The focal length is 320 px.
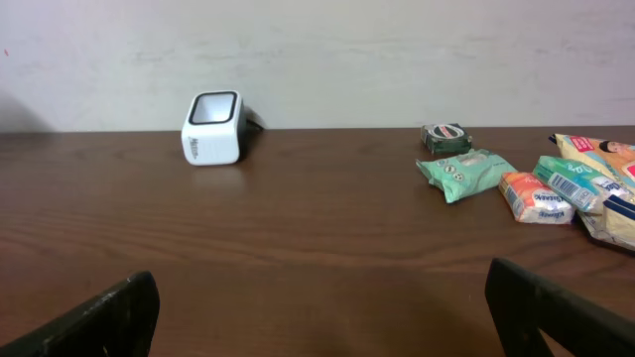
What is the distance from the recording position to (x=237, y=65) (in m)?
0.58

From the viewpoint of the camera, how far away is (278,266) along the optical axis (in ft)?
1.08

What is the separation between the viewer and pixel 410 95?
571mm

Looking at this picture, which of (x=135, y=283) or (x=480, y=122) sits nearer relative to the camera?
(x=135, y=283)

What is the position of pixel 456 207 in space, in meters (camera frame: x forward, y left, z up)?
(0.392, -0.174, -0.038)

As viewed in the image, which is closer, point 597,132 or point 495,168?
point 495,168

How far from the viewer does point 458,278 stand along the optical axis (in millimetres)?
301

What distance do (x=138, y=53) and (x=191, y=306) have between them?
50.3 cm

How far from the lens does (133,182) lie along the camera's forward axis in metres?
0.49

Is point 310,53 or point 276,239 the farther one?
point 310,53

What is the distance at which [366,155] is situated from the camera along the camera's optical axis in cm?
51.9

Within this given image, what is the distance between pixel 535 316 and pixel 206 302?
280 mm

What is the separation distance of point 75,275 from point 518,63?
681mm

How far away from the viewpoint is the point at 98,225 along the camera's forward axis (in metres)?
0.41

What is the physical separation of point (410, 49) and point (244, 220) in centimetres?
38.6

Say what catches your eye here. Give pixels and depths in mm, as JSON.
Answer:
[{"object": "small orange packet", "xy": [537, 196], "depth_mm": 349}, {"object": "teal packet", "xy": [463, 173], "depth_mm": 396}, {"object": "dark green tin", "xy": [444, 138], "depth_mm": 499}]

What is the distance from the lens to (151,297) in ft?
0.30

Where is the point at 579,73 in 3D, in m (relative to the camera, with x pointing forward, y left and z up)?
(0.523, -0.436, 0.169)
